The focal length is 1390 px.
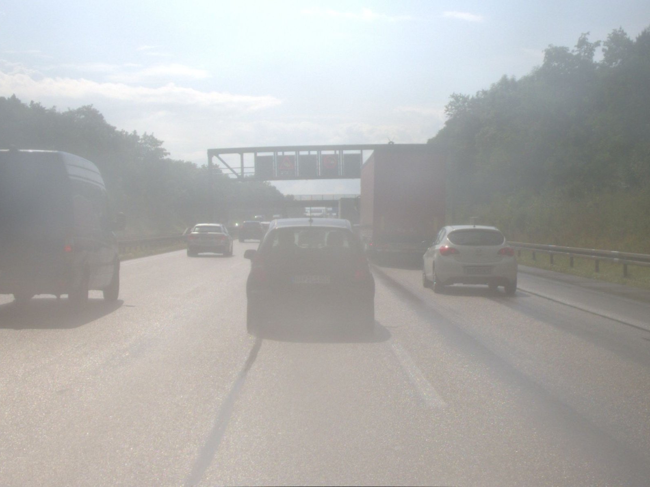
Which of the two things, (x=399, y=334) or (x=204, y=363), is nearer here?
(x=204, y=363)

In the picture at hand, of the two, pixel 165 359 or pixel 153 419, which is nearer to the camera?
pixel 153 419

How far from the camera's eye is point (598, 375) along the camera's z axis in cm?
1386

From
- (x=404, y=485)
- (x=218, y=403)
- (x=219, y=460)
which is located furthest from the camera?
(x=218, y=403)

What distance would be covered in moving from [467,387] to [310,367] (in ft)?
7.40

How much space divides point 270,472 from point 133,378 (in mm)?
5609

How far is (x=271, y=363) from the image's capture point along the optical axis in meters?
14.9

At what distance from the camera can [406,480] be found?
8.18 m

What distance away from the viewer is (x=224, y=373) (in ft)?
45.7

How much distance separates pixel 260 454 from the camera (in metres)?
9.08

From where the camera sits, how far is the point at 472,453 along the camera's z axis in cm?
928

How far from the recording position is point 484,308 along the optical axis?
24656mm

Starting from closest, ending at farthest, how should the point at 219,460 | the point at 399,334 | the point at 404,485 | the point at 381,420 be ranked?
1. the point at 404,485
2. the point at 219,460
3. the point at 381,420
4. the point at 399,334

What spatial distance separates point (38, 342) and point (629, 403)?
319 inches

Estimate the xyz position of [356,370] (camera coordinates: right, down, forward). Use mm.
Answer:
(327, 1308, 14428)

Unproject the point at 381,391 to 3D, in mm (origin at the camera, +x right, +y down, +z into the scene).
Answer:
(503, 1307, 12361)

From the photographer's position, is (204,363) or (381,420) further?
(204,363)

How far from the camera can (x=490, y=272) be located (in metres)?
29.1

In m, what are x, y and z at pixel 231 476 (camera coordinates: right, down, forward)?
(-0.56, 1.38, 8.30)

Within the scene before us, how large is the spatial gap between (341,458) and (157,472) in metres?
1.18

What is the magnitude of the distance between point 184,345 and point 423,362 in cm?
339

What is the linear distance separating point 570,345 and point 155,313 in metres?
7.74

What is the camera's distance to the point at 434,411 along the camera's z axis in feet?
36.6
